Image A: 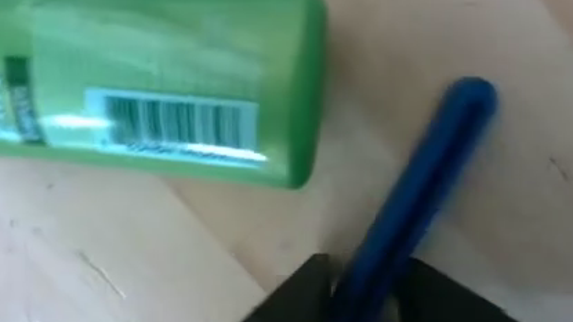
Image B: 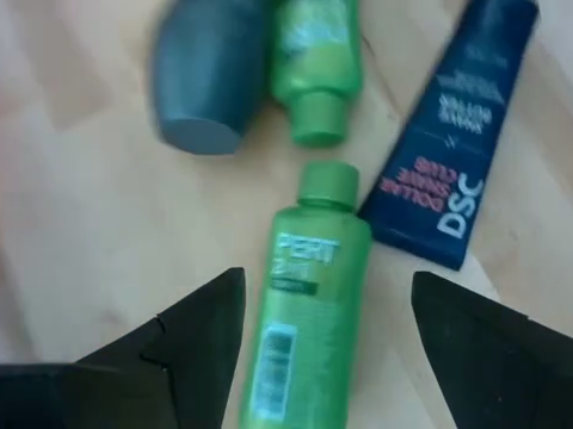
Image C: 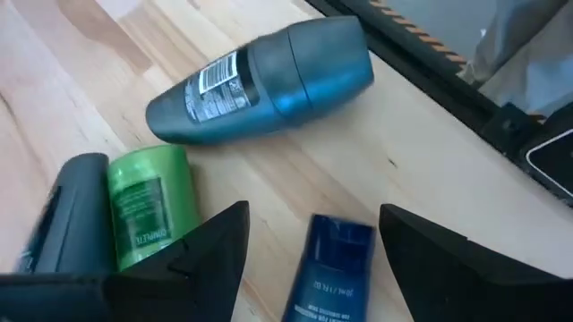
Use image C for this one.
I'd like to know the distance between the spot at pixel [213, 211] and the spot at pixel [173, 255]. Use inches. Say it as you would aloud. Four inches
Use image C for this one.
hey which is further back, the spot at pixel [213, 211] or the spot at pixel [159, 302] The spot at pixel [213, 211]
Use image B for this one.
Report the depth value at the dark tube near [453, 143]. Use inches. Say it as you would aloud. Seven inches
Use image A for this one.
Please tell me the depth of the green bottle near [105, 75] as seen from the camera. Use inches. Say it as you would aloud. Three inches
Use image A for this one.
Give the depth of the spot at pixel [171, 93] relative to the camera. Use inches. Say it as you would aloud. Three inches
